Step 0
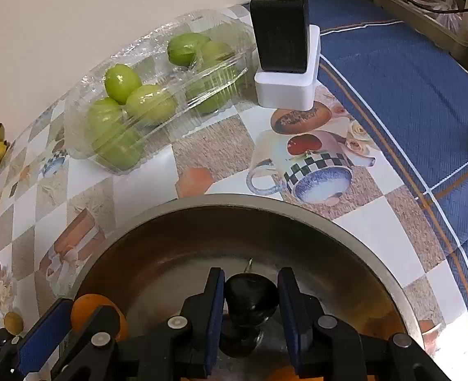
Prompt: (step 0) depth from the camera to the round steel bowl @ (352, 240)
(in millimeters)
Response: 114 millimeters

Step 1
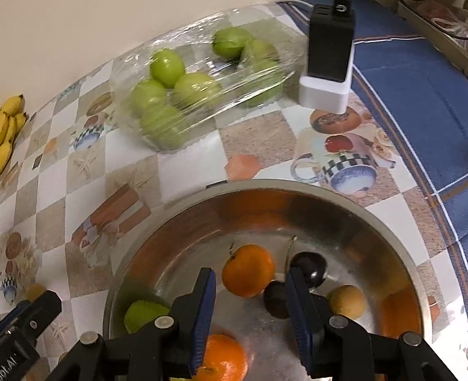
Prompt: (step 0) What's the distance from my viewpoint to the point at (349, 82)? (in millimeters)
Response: 205 millimeters

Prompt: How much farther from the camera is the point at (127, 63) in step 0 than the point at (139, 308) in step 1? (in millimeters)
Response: 80 millimeters

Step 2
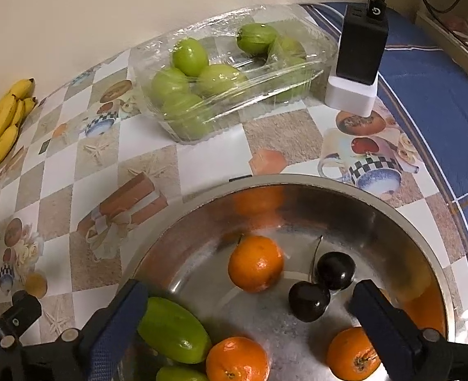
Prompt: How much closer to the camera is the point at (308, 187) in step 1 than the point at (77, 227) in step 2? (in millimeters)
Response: 53 millimeters

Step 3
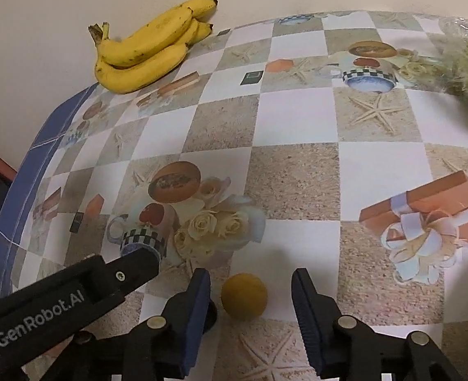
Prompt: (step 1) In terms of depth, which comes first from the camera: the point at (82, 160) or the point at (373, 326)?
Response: the point at (373, 326)

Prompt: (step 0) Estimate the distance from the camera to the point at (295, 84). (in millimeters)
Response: 181 millimeters

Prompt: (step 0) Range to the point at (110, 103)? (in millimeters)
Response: 224 millimeters

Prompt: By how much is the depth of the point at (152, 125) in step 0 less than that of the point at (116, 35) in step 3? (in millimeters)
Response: 171 millimeters

